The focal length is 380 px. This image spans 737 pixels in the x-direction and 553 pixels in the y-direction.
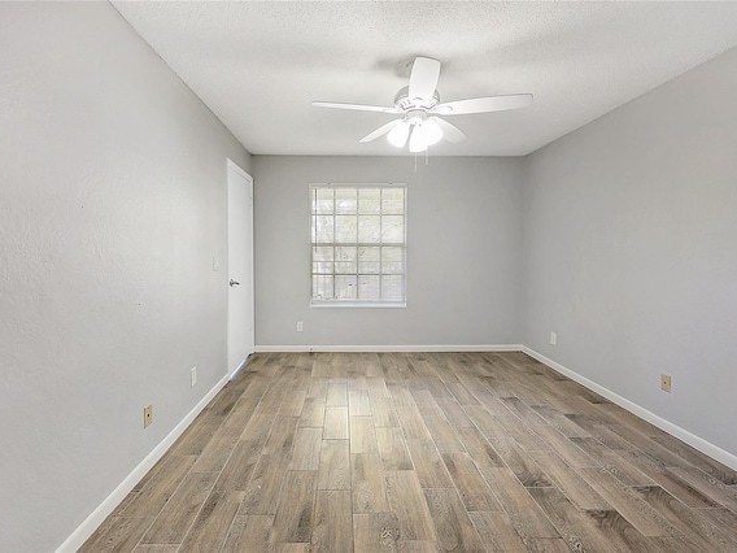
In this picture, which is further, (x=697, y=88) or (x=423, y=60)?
(x=697, y=88)

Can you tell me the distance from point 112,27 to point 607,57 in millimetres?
2666

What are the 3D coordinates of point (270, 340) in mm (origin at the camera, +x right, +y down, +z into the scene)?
(-1185, 781, 4690)

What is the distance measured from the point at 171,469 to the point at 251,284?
2.57 meters

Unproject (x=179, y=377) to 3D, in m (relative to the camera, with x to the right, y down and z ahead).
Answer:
(-1.26, 0.67, 2.59)

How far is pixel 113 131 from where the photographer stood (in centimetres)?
183

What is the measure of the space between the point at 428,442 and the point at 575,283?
2.26 m

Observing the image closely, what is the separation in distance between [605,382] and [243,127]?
3917 mm

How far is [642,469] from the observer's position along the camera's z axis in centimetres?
212

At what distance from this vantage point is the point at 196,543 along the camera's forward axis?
1593mm

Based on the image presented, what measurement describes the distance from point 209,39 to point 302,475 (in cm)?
241

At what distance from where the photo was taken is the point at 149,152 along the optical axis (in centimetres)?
217

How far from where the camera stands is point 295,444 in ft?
7.94

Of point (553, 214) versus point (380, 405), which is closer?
point (380, 405)

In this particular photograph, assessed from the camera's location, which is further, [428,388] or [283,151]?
[283,151]

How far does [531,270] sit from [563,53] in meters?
2.77

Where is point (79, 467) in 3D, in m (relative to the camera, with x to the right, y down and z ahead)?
(-1.19, 0.79, 1.61)

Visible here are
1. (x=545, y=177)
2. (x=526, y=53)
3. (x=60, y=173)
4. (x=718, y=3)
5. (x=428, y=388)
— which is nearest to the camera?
(x=60, y=173)

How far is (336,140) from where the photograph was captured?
3959 millimetres

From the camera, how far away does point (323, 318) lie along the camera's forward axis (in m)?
4.71

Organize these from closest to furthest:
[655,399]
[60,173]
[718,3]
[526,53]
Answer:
[60,173]
[718,3]
[526,53]
[655,399]

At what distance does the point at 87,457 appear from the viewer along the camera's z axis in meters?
1.66

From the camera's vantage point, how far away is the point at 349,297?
15.7ft
